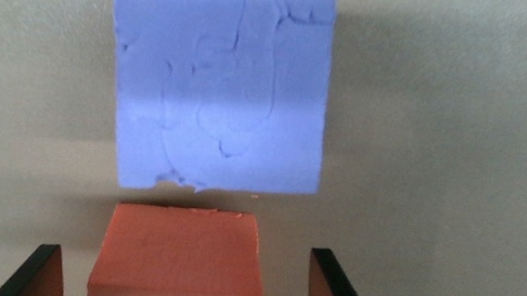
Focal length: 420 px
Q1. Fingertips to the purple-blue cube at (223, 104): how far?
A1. About 7.9 cm straight-line.

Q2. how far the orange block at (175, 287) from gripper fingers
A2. About 2.7 cm from the orange block at (175, 287).

